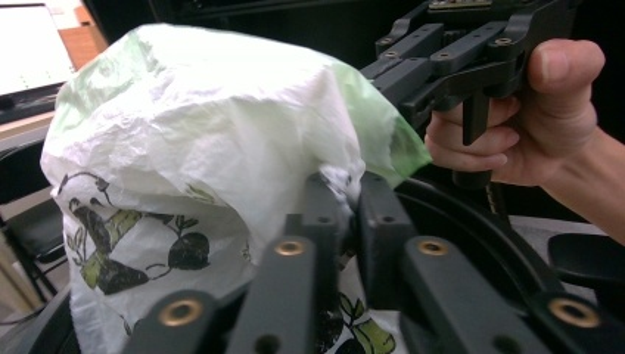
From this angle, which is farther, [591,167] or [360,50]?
[360,50]

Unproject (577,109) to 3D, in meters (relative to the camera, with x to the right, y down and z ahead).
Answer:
(0.129, -0.033, 0.156)

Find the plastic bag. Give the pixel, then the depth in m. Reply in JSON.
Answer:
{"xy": [199, 146], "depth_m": 0.089}

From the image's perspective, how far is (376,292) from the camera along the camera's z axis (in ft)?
0.254

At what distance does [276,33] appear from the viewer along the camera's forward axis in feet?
4.300

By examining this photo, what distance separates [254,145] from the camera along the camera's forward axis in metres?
0.089

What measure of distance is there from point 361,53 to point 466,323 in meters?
1.240

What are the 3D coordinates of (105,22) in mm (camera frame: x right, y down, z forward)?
(-798, -592, 1216)

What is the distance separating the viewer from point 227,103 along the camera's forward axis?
87 mm

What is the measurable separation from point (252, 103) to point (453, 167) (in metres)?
0.143

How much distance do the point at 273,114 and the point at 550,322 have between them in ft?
0.241

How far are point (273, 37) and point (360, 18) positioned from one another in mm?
394

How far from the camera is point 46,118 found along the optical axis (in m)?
1.314

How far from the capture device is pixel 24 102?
1.531 meters

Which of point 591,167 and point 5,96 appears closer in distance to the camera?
point 591,167

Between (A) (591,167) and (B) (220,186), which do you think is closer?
(B) (220,186)

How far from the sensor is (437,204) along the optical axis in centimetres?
21.9

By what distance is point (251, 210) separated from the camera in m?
0.092
